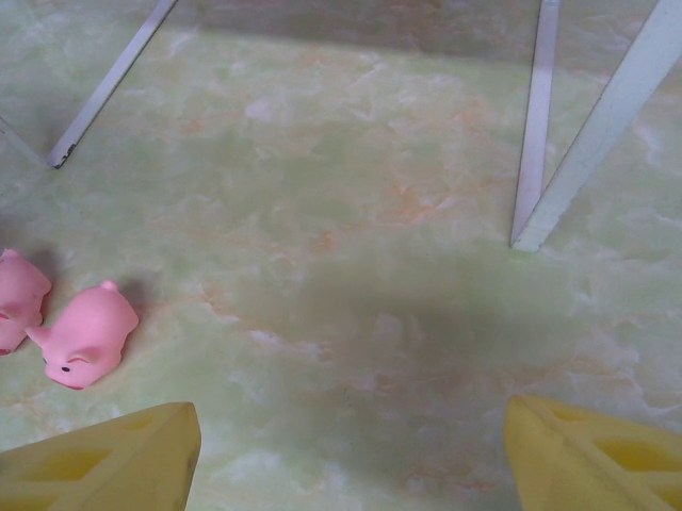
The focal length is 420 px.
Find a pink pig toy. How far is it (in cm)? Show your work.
Position in the image: (81, 348)
Edges: (66, 308), (110, 371)
Apparent span = √((110 - 66)² + (371 - 308)²) = 77 px
Physical span ≈ 3.4 cm
Depth = focal length · physical span / apparent span = 420 · 3.4 / 77 = 18.5 cm
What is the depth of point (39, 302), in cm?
21.1
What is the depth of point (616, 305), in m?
0.193
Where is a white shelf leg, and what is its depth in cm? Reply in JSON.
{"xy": [654, 52], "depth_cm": 10.4}
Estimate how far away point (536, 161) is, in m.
0.230
